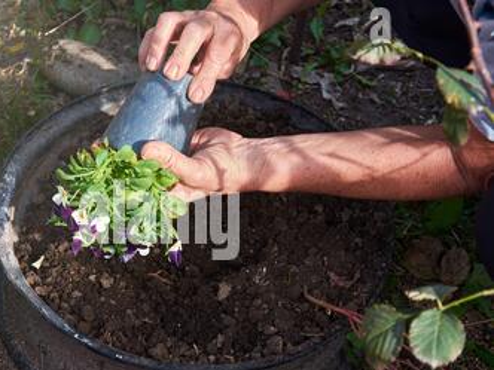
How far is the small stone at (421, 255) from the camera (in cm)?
260.9
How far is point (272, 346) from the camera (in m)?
2.171
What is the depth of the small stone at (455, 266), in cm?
255.7
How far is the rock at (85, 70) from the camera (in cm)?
300.8
